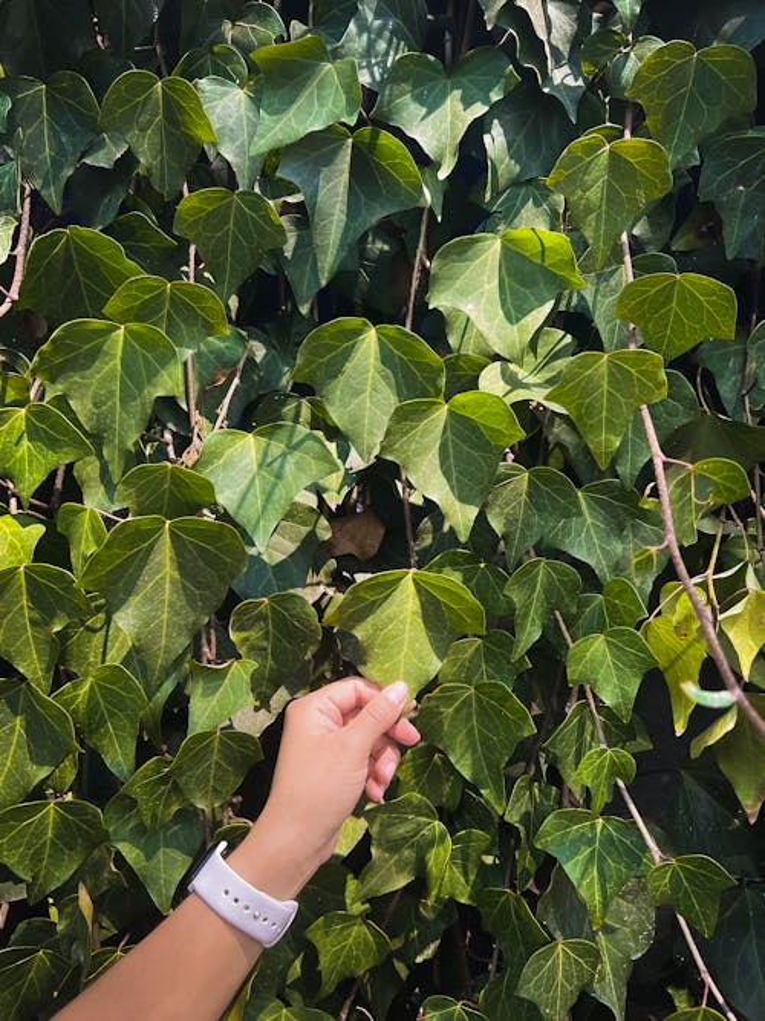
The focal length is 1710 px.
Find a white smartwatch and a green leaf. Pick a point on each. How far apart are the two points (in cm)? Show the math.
White smartwatch: pixel (240, 899), depth ~ 91.5 cm
Green leaf: pixel (164, 580), depth ~ 96.5 cm
Gap across the image ~ 17.4 cm
Depth gap = 96.5 - 91.5 = 5.0 cm
Total distance = sqrt(gap across the image**2 + depth gap**2) = sqrt(17.4**2 + 5.0**2) = 18.1 cm
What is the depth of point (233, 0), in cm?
110.8
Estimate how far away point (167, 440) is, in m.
1.091
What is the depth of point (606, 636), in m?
1.018
